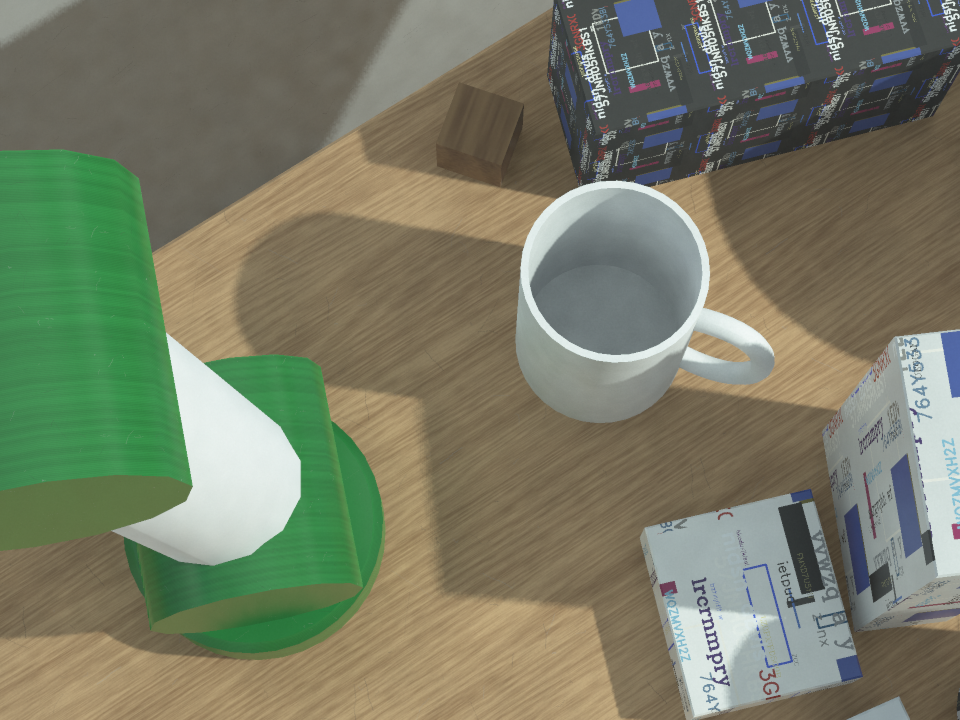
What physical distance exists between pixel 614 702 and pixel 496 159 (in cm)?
24.4

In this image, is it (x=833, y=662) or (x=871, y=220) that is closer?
(x=833, y=662)

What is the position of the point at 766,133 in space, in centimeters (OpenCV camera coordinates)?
(12.7, -10.1, 93.9)

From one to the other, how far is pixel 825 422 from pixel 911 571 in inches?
6.19

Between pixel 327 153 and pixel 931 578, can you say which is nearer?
pixel 931 578

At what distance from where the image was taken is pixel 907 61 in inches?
35.19

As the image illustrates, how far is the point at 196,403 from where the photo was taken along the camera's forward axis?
0.66 m

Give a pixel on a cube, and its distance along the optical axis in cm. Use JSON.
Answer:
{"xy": [479, 134], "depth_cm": 94.5}

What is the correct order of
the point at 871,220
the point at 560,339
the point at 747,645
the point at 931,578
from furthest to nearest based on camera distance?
the point at 871,220 → the point at 747,645 → the point at 560,339 → the point at 931,578

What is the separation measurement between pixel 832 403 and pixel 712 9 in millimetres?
186

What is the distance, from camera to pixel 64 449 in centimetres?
54.6

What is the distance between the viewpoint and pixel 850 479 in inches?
35.11

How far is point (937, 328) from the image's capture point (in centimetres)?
95.6

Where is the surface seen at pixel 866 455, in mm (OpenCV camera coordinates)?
(156, 39, 854)

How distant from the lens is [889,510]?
0.82 m

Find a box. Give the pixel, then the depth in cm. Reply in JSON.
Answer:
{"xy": [900, 484], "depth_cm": 79.8}

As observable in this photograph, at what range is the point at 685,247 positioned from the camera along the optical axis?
0.87 metres

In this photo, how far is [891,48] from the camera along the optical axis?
89.0 cm

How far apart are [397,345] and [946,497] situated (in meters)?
0.28
